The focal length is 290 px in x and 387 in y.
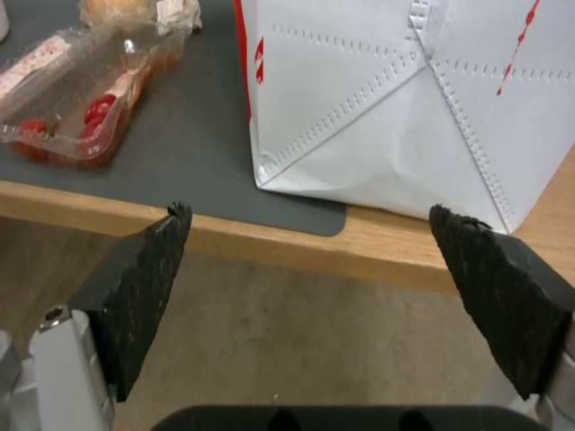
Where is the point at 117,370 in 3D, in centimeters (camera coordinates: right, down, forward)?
(-4.4, 3.0, 7.4)

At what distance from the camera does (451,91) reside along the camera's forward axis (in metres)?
0.171

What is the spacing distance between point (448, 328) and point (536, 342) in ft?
3.835

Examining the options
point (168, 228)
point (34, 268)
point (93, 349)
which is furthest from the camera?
point (34, 268)

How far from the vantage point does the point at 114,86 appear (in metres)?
0.317

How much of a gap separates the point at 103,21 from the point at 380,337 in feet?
3.349

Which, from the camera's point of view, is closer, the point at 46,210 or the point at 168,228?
the point at 168,228

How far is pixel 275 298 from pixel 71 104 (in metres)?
0.887

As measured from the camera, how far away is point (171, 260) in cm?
10.3

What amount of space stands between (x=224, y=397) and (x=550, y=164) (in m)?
0.930

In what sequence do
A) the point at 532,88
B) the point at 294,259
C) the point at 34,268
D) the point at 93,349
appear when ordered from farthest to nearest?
1. the point at 34,268
2. the point at 294,259
3. the point at 532,88
4. the point at 93,349

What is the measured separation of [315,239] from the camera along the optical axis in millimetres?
229

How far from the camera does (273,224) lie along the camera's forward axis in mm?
235

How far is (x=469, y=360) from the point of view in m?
1.022

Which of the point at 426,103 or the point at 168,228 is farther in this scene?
the point at 426,103

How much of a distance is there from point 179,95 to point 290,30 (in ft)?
0.640

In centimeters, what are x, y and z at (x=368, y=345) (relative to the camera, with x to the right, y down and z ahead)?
(28.1, 34.6, 103.1)

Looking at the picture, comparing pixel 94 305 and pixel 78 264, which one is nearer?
pixel 94 305

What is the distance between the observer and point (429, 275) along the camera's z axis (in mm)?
223

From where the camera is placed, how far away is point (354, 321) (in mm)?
1075

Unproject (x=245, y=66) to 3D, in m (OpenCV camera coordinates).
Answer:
(-0.034, -0.087, 0.227)

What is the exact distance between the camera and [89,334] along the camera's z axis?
68mm

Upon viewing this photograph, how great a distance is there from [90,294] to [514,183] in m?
0.239
